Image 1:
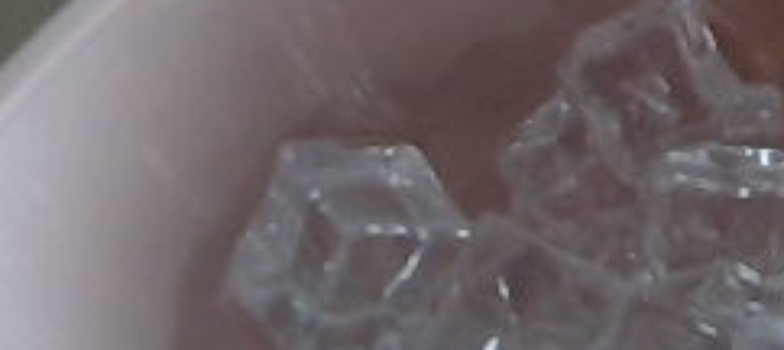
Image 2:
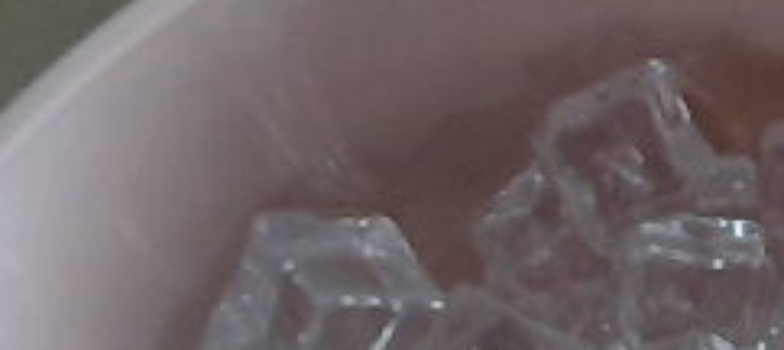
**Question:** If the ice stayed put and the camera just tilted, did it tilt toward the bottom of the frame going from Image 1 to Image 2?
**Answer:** No

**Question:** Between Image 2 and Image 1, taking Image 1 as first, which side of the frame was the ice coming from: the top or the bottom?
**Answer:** The top

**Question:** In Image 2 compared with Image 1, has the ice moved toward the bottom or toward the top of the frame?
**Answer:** Toward the bottom

